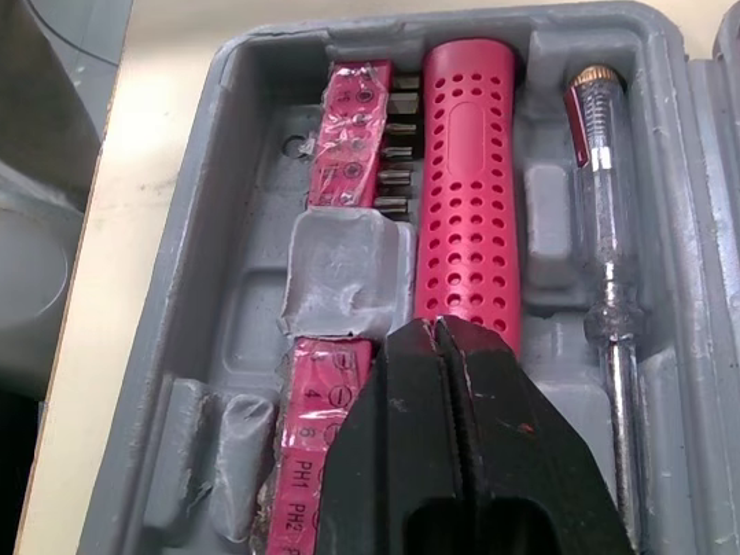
Q: Tell me how far into the scene the spot at [109, 471] sits, measured from the camera.
A: Approximately 113 millimeters
Q: What depth would a depth sensor at the camera report for the spot at [320, 441]?
A: Approximately 109 millimeters
Q: How far is the spot at [297, 3] from me, looking through this camera?
A: Approximately 185 millimeters
Q: What's the distance to the spot at [175, 318] from the camera position?
A: Approximately 126 millimeters
